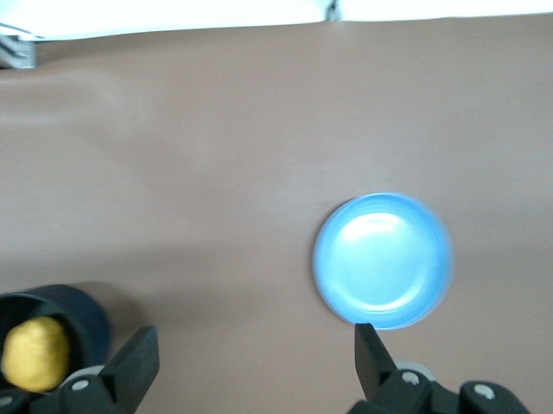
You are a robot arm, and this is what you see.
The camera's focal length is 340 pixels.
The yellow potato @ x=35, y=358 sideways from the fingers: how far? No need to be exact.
27 cm left
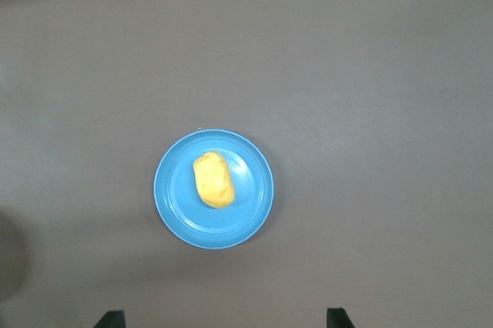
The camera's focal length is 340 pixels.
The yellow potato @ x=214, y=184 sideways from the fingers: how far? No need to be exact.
4 cm left
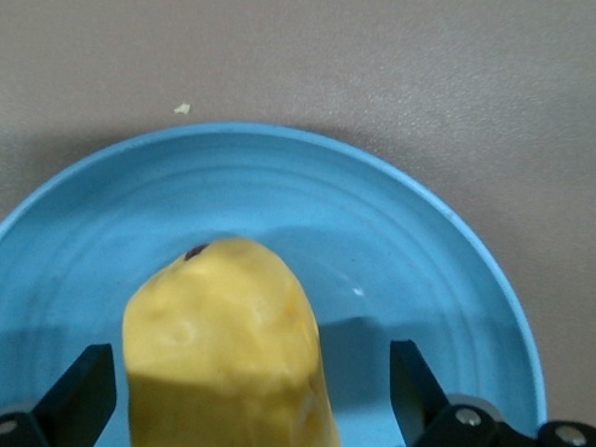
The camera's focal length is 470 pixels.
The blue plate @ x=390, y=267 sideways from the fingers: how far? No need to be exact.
5 cm right
